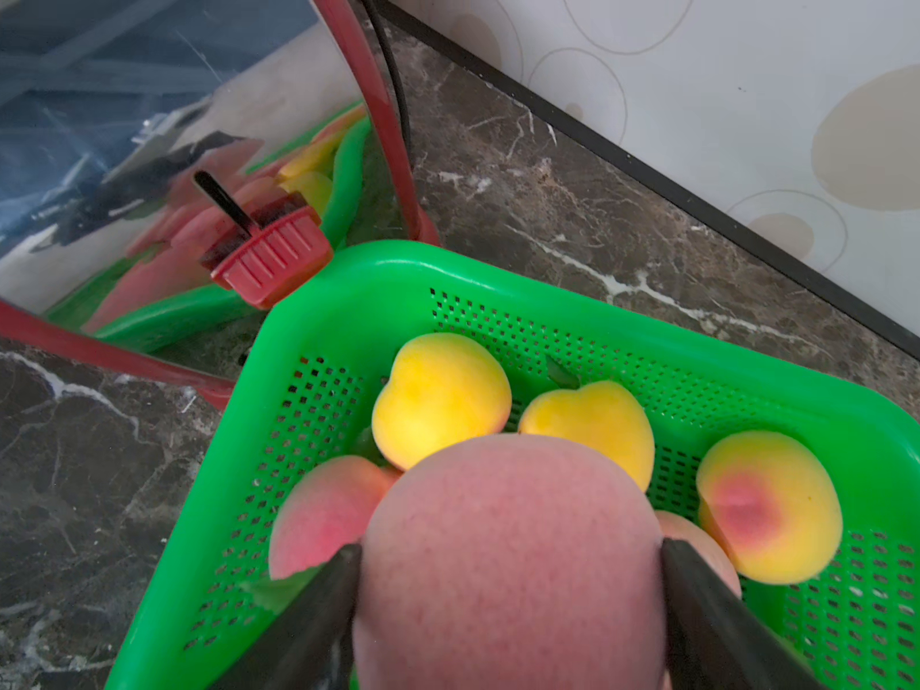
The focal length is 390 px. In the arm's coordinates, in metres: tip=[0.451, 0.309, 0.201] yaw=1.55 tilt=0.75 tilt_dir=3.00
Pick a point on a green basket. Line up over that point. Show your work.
Green basket: pixel (879, 621)
Where the gripper would land: (517, 562)
Gap right in the image ≈ 0.218 m
Gap up in the image ≈ -0.056 m
Image right, in the arm's axes = (cos(yaw), sin(yaw)) = (cos(1.55), sin(1.55)) = (0.021, 1.000)
Image up, in the arm's axes = (-sin(yaw), cos(yaw)) = (-1.000, 0.021)
Move = gap right × image right + gap up × image up = 0.218 × (0.021, 1.000) + (-0.056) × (-1.000, 0.021) = (0.061, 0.217) m
Goal = tip + move = (0.451, 0.309) + (0.061, 0.217) = (0.512, 0.526) m
Distance to move = √(0.061² + 0.217²) = 0.225 m
Lined up already (within 0.02 m)? 0.225 ≥ 0.02, so no
